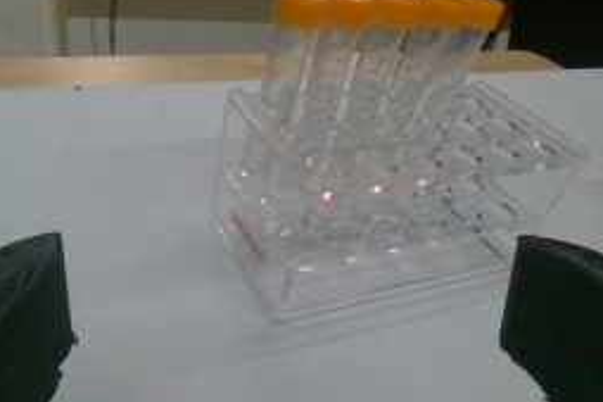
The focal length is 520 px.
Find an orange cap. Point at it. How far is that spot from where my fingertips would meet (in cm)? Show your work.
Where the fingertips would meet: at (275, 286), depth ≈ 11.4 cm
Orange cap: at (300, 1), depth ≈ 19.3 cm
Forward = object depth − fingertip depth = 19.3 − 11.4 = 7.9 cm
Right of the fingertips ≈ 1.6 cm
Down from the fingertips ≈ -10.2 cm
Distance = √(forward² + right² + down²) = √(7.9² + 1.6² + (-10.2)²) = 13.0 cm
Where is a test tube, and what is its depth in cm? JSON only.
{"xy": [350, 1], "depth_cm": 20.3}
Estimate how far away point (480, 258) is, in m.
0.286
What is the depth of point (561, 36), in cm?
128.6
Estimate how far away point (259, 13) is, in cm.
160.3
